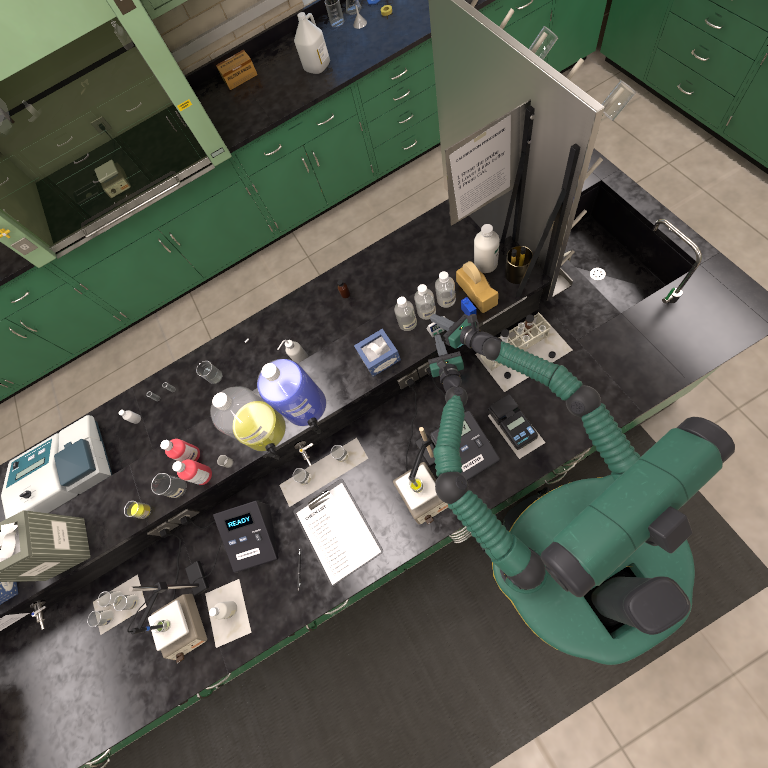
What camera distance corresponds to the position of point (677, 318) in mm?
1772

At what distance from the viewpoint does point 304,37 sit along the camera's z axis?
2.609 metres

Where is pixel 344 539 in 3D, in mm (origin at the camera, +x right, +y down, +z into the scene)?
(-146, 576, 1691)

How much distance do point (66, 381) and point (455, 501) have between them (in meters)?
3.365

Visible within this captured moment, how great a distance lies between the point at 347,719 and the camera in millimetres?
2276

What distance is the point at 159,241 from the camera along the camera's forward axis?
115.52 inches

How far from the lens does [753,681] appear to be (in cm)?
204.4

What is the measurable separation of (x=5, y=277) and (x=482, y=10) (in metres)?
3.261

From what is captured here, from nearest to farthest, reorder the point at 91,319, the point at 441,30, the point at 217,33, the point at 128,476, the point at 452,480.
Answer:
the point at 452,480 < the point at 441,30 < the point at 128,476 < the point at 217,33 < the point at 91,319

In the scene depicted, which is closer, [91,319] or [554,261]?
[554,261]

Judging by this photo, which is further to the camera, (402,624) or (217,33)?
(217,33)

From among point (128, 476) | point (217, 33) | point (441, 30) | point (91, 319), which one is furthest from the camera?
point (91, 319)

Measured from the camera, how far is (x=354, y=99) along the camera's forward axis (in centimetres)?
285.8

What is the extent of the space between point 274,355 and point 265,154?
60.18 inches

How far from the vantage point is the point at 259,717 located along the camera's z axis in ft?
7.710

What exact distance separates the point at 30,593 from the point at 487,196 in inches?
81.44

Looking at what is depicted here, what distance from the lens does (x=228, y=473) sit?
5.331ft

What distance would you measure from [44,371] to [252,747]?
282.6cm

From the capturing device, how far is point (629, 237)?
2.116 meters

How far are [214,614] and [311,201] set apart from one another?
2742mm

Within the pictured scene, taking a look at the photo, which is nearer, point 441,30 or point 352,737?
point 441,30

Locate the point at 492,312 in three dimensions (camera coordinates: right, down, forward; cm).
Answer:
(39.6, -26.1, 166.7)

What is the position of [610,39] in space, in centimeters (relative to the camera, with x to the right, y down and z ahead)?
(167.1, -254.1, 336.9)
